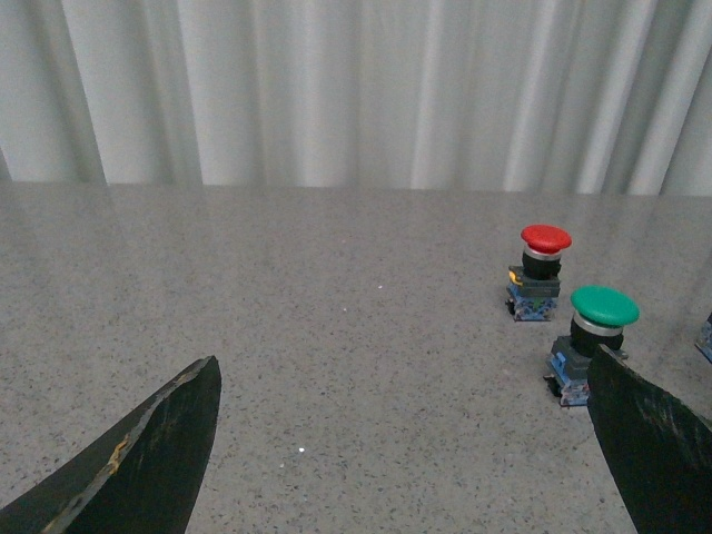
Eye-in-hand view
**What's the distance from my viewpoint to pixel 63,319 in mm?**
Approximately 375 mm

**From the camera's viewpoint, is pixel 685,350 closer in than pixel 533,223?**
Yes

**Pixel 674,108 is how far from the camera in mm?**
Approximately 610 mm

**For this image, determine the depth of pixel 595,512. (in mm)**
Approximately 232 mm

